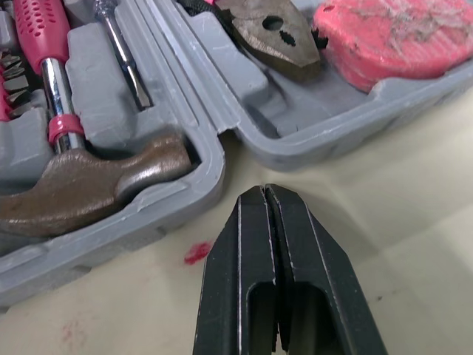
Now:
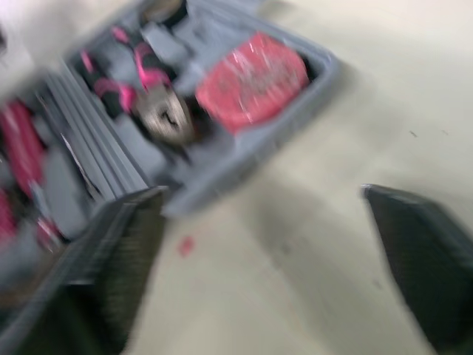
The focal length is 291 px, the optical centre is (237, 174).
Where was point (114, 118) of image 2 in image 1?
[190, 11]
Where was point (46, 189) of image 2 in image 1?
[68, 72]
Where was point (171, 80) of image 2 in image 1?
out of view
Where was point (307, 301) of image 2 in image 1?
[450, 324]
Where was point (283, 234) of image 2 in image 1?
[416, 227]
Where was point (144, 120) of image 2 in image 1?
[239, 25]
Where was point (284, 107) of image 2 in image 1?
[456, 66]
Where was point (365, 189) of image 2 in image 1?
out of view
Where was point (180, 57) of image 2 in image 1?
out of view
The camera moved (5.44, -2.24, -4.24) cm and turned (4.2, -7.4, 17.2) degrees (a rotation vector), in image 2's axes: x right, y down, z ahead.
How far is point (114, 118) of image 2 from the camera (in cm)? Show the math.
In image 1: (190, 11)
Lens distortion: small
Corrected for the turn = (190, 11) rotated by (-4.2, 7.4, -17.2) degrees = (188, 55)
Disparity in x = 188 - 114 = 74 px
Pixels from centre = 188 - 237 = -49 px
Depth = (focal length * move right - pixels from centre * move ahead) / disparity = (291 * 5.44 - (-49) * (-4.24)) / 74 = (1583.04 - 207.76) / 74 = 1375.28 / 74 = 18.6 cm
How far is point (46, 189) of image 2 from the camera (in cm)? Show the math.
In image 1: (68, 72)
Lens distortion: small
Corrected for the turn = (68, 72) rotated by (-4.2, 7.4, -17.2) degrees = (100, 145)
Disparity in x = 100 - 46 = 54 px
Pixels from centre = 100 - 237 = -137 px
Depth = (focal length * move right - pixels from centre * move ahead) / disparity = (291 * 5.44 - (-137) * (-4.24)) / 54 = (1583.04 - 580.88) / 54 = 1002.16 / 54 = 18.6 cm
